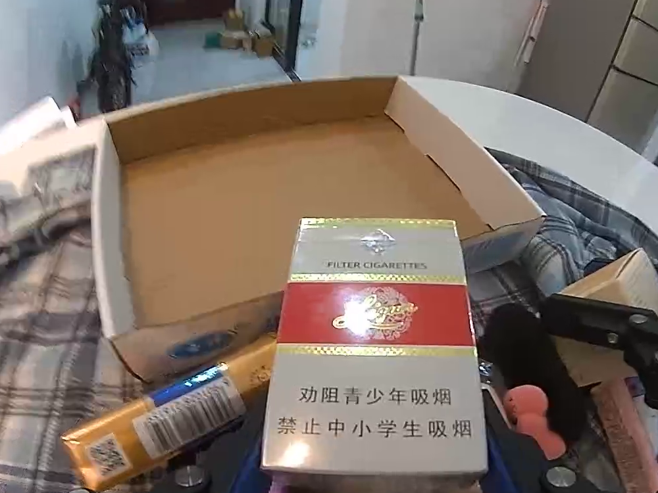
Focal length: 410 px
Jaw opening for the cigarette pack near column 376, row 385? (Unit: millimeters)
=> 52
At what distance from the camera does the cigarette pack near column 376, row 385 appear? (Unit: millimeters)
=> 98
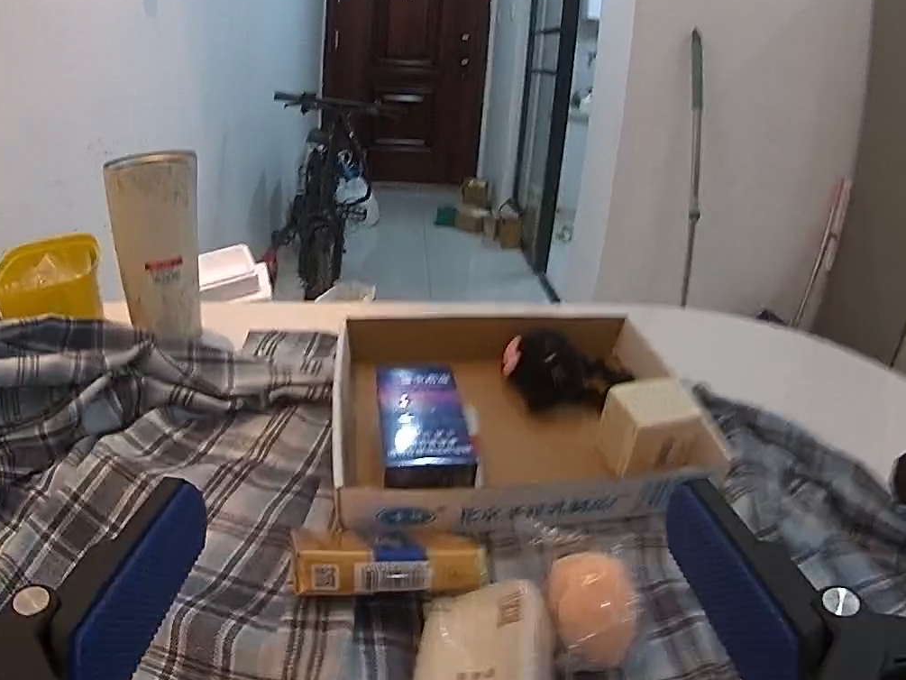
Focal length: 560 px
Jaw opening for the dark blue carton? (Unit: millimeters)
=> 49
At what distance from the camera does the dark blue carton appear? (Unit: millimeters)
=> 293
